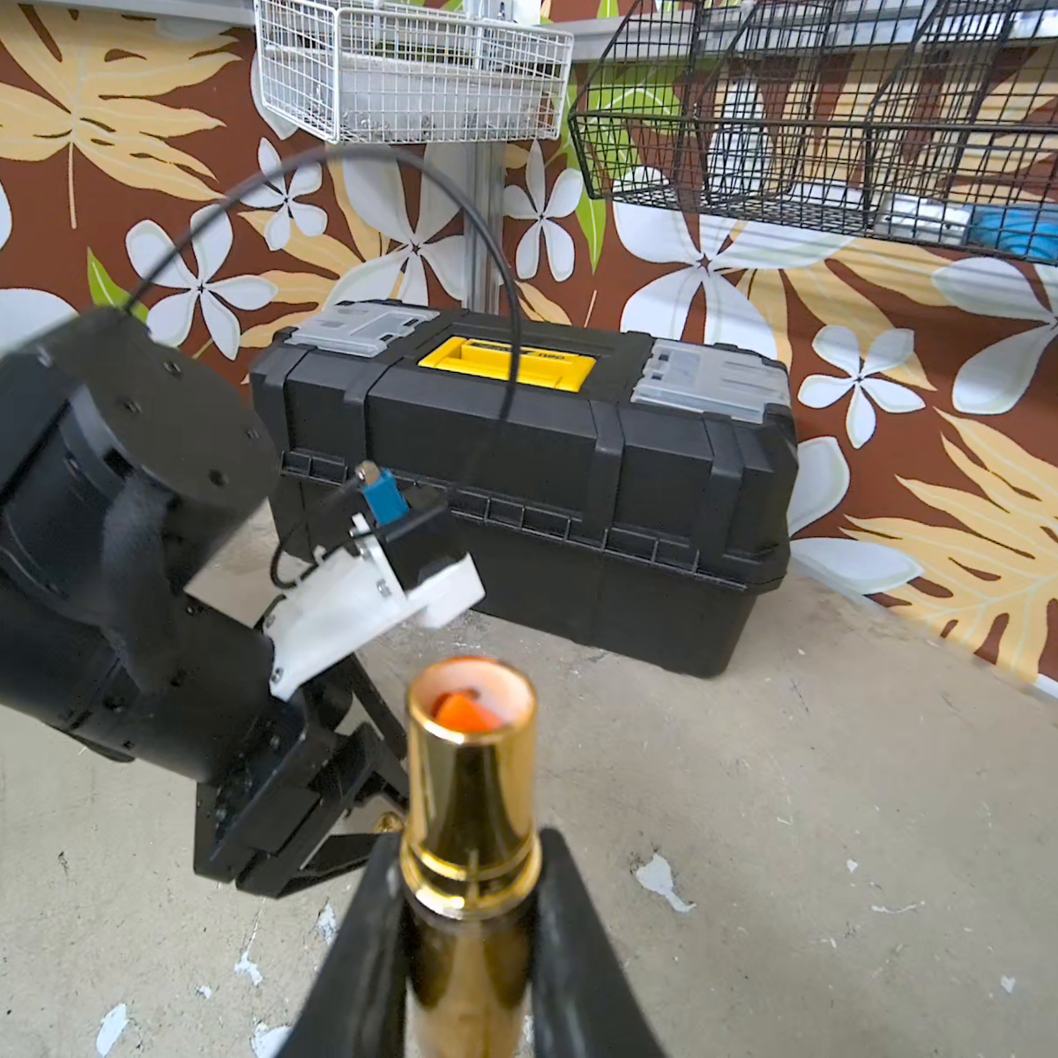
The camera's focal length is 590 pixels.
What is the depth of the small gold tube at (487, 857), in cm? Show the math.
Physical size ≈ 1.9 cm
Edge pixels: (400, 857), (540, 857)
Size in pixels = 540 − 400 = 140 px
Distance from the camera = focal length × physical size ÷ size in pixels = 590 × 1.9 ÷ 140 = 8.0 cm
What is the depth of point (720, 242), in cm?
56.6
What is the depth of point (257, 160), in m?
0.596
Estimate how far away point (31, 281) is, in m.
0.524
